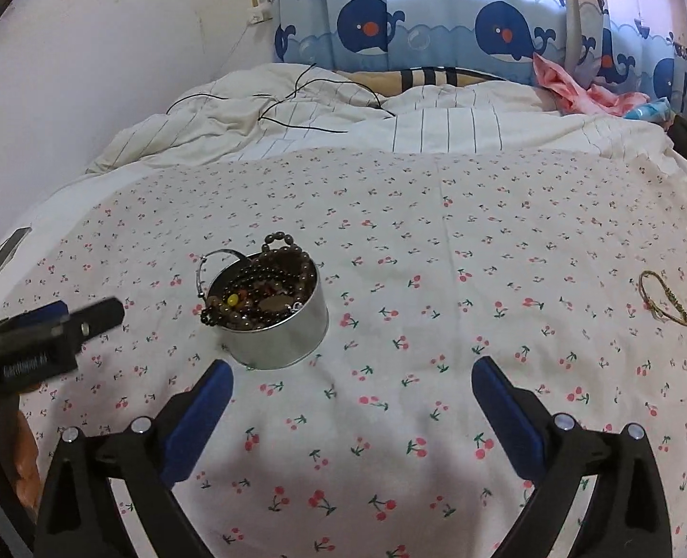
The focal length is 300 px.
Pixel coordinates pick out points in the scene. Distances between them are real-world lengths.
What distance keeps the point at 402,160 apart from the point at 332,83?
514mm

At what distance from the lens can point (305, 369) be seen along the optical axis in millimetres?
205

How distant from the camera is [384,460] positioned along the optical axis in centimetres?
14.6

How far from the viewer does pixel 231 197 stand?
456mm

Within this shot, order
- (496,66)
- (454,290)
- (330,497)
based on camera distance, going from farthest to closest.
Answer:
(496,66)
(454,290)
(330,497)

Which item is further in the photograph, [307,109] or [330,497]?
[307,109]

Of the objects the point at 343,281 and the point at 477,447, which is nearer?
the point at 477,447

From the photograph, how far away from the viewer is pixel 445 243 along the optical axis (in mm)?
289

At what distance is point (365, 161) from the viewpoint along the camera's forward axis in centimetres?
47.4

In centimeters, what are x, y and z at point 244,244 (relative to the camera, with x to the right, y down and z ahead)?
(-11.6, -4.0, 32.9)

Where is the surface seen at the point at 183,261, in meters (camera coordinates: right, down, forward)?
(-0.195, -0.021, 0.321)

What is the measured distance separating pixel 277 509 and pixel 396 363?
12.9 cm

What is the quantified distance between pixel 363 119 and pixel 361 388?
2.203ft

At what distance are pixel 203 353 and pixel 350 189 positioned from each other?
0.970 feet

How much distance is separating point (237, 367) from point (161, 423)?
15.8 cm

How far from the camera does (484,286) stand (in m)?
0.227

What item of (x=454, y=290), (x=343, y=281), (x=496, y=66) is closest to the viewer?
(x=454, y=290)

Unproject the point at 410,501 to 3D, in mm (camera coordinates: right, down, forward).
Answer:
(36, 123, 124)

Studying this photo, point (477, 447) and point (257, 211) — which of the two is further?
point (257, 211)

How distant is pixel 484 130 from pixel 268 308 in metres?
0.548

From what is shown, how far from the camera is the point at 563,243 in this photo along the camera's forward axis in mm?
254

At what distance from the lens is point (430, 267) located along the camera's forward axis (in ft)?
0.843

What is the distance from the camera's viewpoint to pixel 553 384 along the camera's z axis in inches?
6.02
